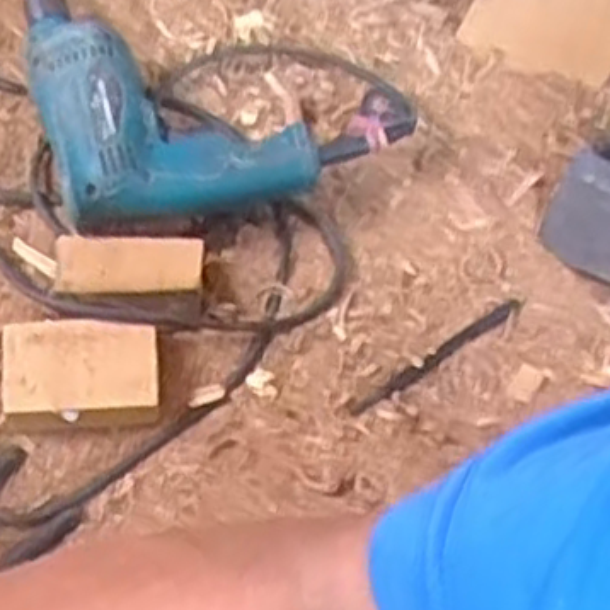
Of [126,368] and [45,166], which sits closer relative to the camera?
[126,368]

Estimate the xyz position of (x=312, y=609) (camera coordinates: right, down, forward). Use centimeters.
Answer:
(0.2, 7.7, 29.4)

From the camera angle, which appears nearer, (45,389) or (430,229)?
(45,389)

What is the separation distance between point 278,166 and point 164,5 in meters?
0.204

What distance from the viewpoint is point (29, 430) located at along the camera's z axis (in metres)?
0.702

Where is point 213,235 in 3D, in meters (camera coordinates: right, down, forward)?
(-0.061, -0.046, 0.770)

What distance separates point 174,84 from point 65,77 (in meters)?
0.102

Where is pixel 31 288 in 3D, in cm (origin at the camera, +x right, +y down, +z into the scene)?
(-17.9, -1.0, 74.2)

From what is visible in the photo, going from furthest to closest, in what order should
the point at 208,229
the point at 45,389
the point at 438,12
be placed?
the point at 438,12 > the point at 208,229 > the point at 45,389

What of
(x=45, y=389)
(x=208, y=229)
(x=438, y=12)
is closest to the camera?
(x=45, y=389)

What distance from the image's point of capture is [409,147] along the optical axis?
802 mm

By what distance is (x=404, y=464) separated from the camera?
708mm

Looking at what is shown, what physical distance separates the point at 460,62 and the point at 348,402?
0.901 feet

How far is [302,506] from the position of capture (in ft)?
2.298

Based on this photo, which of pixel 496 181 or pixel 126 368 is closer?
pixel 126 368

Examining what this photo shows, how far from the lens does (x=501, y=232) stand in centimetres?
78.7

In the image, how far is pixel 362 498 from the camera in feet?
2.287

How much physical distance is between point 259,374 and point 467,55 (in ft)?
0.933

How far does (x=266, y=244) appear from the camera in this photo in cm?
77.8

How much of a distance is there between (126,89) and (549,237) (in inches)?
11.67

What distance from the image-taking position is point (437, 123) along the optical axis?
80.8 cm

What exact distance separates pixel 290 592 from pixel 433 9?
0.641 metres

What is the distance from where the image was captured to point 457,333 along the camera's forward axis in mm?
755
